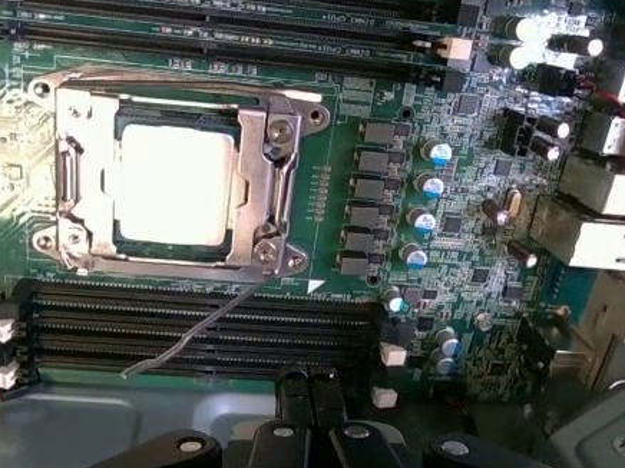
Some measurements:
width check, the cpu at [174, 186] vs 90 millimetres: is it wider
Answer yes or no.
No.
